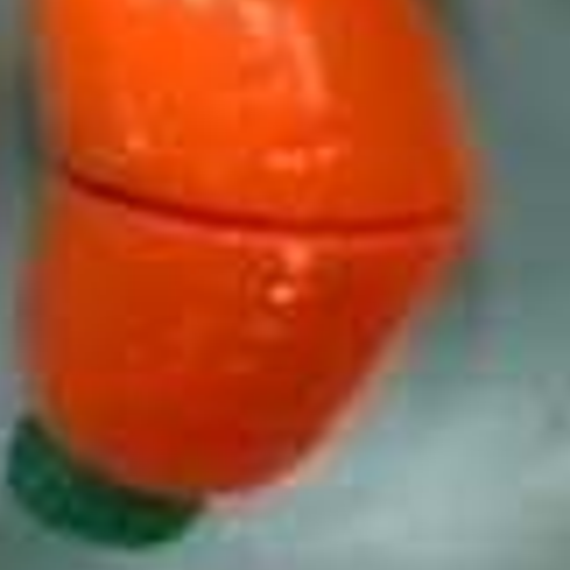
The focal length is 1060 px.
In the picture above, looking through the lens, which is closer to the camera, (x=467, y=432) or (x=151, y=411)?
(x=151, y=411)

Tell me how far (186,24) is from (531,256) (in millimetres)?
55

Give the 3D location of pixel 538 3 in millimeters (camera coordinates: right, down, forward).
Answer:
(26, -29, 109)

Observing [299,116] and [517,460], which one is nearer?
[299,116]

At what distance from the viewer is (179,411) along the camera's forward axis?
0.089 metres

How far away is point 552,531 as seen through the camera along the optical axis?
0.121 meters

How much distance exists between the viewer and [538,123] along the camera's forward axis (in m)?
0.114

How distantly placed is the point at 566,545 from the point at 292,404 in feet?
0.154

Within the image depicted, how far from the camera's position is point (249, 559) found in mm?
127

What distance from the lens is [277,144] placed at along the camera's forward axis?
0.080 metres

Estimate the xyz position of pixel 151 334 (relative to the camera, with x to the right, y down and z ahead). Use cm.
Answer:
(-1.1, 0.4, 8.6)

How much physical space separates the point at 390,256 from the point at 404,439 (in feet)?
0.157

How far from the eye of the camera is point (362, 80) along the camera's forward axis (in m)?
0.083

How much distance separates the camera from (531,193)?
0.384 feet

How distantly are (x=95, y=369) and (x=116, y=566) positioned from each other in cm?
4.3

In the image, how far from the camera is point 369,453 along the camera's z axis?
12.7cm

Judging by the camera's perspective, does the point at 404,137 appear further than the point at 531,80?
No

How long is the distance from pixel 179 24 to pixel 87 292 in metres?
0.023

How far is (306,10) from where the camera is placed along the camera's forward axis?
8.2 centimetres

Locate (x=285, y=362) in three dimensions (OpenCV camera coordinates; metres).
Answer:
(0.000, 0.006, 0.086)
